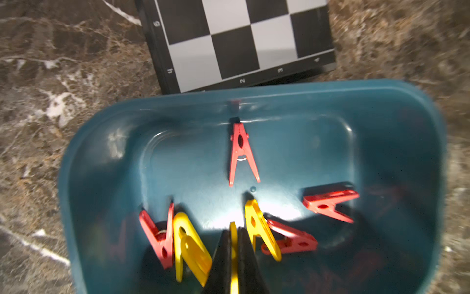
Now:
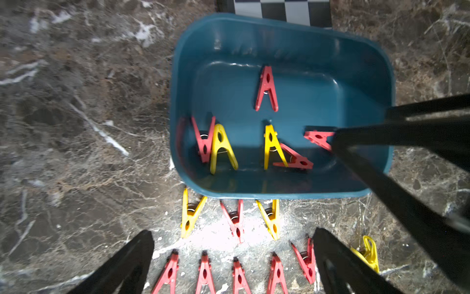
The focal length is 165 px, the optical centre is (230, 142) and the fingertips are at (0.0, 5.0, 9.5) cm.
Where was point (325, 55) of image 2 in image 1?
[326, 102]
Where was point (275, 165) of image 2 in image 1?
[264, 253]
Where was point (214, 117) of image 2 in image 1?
[172, 206]
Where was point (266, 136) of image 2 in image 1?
[247, 220]
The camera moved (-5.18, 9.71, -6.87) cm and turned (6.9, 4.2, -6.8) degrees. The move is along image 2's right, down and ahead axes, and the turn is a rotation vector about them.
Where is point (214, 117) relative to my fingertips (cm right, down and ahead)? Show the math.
Match in image 1: (172, 206)
Lens distortion: small
With the camera's turn undone = (172, 206) rotated by (-6.9, -4.2, 6.8) degrees = (145, 224)
Parallax in y = 224 − 117 = 107 px
Pixels from centre = 224 − 142 = 82 px
Depth = (focal length × move down − pixels from centre × move ahead) ÷ parallax = (165 × 9.71 − 82 × (-6.87)) ÷ 107 = (1602.15 − (-563.34)) ÷ 107 = 2165.49 ÷ 107 = 20.2 cm
Right of the camera ≈ -2.0 cm
Down from the camera ≈ -2.9 cm
From the fingertips = (right, down, depth) − fingertips = (-2.0, -2.9, 20.2) − (0.0, 5.0, 9.5) = (-2.0, -7.9, 10.7) cm
Would the fingertips close on that exact spot? no
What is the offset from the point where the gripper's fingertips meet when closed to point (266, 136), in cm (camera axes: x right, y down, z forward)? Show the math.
Match in image 1: (247, 220)
Lens distortion: small
With the camera's turn undone = (247, 220) rotated by (-6.9, -4.2, 6.8) degrees = (224, 246)
Parallax in y = 246 − 136 = 110 px
Pixels from centre = 246 − 142 = 104 px
Depth = (focal length × move down − pixels from centre × move ahead) ÷ parallax = (165 × 9.71 − 104 × (-6.87)) ÷ 110 = (1602.15 − (-714.48)) ÷ 110 = 2316.63 ÷ 110 = 21.1 cm
Right of the camera = (x − centre x) × depth ÷ focal length = (266 − 230) × 21.1 ÷ 165 = 4.6 cm
Down from the camera = (y − centre y) × depth ÷ focal length = (136 − 142) × 21.1 ÷ 165 = -0.8 cm
From the fingertips = (right, down, depth) − fingertips = (4.6, -0.8, 21.1) − (0.0, 5.0, 9.5) = (4.6, -5.8, 11.6) cm
Would the fingertips close on that exact spot? no
